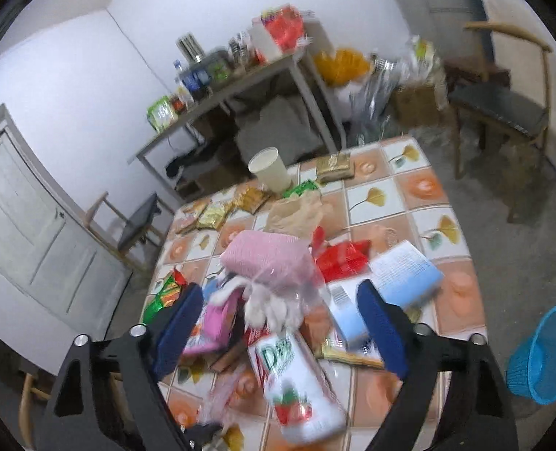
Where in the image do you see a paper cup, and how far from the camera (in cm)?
[269, 168], 45.5 cm

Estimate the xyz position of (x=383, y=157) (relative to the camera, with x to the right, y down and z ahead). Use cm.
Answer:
(22.2, -14.4, 41.9)

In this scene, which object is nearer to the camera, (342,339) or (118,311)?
(342,339)

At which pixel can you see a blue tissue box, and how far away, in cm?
[400, 274], 21.7 cm

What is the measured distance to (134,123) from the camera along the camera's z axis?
171.0 centimetres

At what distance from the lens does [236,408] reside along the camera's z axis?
22.6 centimetres

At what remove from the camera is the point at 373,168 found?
1.364ft

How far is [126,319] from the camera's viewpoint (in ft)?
4.364

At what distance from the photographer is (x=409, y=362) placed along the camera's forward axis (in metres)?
0.054

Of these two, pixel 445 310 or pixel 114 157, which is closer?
pixel 445 310

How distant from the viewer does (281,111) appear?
1.379m

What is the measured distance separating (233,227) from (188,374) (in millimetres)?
336

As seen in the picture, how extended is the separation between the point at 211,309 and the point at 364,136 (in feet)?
3.872

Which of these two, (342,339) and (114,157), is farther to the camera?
(114,157)

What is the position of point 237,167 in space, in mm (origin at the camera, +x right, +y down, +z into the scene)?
(-272, -388, 1457)

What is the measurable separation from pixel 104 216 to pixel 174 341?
1923 millimetres

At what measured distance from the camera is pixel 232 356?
276mm

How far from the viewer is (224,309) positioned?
0.772 ft

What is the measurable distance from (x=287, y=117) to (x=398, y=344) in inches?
60.94

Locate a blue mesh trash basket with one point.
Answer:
(539, 357)
